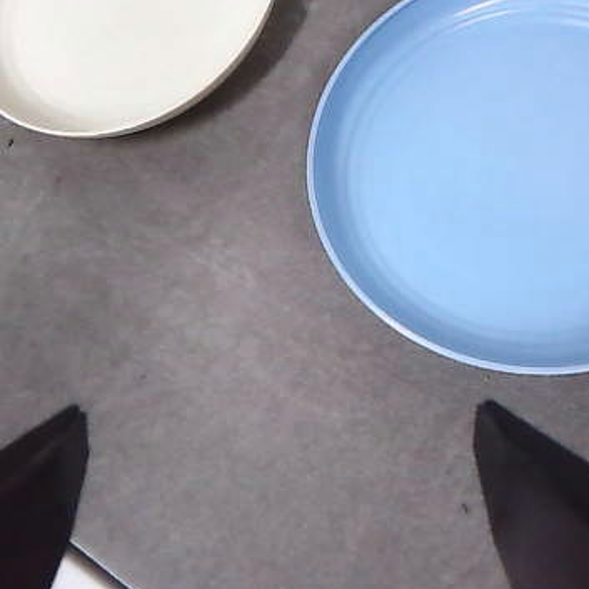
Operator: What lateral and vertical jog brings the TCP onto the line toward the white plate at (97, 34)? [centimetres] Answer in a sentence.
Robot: I'd say 10.7 cm to the left and 2.9 cm up.
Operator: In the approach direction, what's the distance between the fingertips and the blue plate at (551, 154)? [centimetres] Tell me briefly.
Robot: Estimated 23.6 cm.
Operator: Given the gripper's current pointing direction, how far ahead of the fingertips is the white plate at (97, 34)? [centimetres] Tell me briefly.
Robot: Still 35.1 cm.
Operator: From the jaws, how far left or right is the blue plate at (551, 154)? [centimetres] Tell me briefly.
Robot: Around 12.5 cm to the right.
